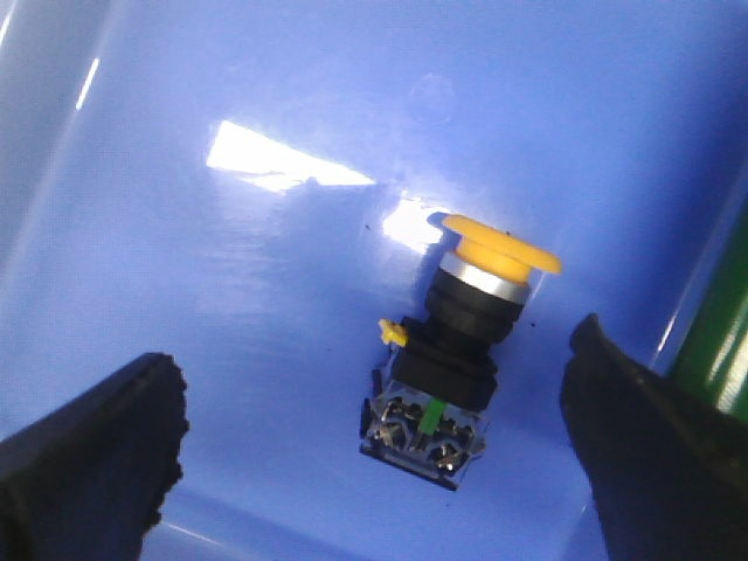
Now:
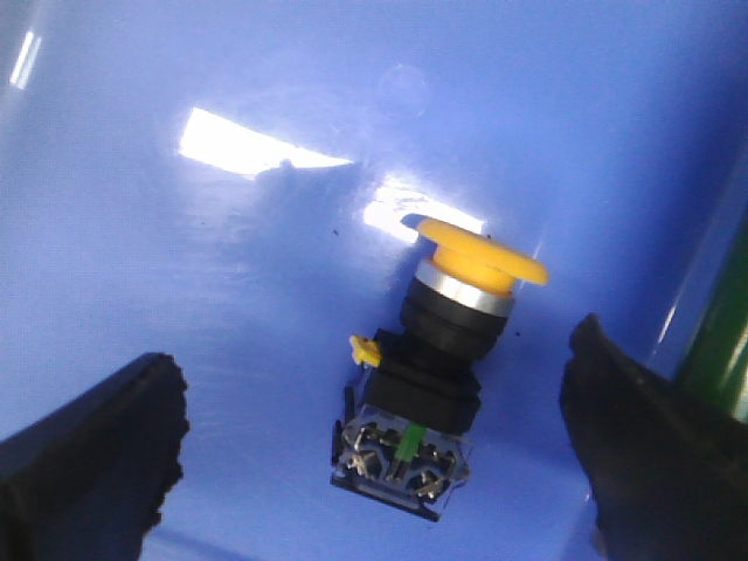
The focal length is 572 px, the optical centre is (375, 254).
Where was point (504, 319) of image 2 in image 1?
[520, 306]
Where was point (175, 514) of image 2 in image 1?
[214, 484]
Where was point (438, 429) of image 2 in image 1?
[458, 405]
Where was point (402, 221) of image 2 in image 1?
[428, 219]
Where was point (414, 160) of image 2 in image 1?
[440, 162]
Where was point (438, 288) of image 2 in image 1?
[461, 276]
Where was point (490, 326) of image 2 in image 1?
[507, 312]
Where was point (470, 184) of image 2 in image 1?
[491, 185]
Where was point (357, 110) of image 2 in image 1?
[389, 116]
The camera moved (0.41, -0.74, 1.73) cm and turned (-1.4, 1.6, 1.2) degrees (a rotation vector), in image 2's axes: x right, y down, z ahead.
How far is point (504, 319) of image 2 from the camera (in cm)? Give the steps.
Same point in image 1: (520, 306)
Lens distortion: small
Corrected for the turn = (520, 306) rotated by (1.4, -1.6, -1.2) degrees = (504, 289)
Shift in y = 289 - 319 = -30 px
Pixels from centre = 289 - 254 = 35 px
Depth = (focal length * move down - pixels from centre * move ahead) / shift = (572 * (-0.74) - 35 * 1.73) / (-30) = (-423.28 - 60.55) / (-30) = -483.83 / (-30) = 16.1 cm
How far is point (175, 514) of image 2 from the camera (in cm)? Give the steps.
Same point in image 1: (214, 484)
Lens distortion: small
Corrected for the turn = (214, 484) rotated by (1.4, -1.6, -1.2) degrees = (203, 473)
Shift in y = 473 - 514 = -41 px
Pixels from centre = 473 - 254 = 219 px
Depth = (focal length * move down - pixels from centre * move ahead) / shift = (572 * (-0.74) - 219 * 1.73) / (-41) = (-423.28 - 378.87) / (-41) = -802.15 / (-41) = 19.6 cm
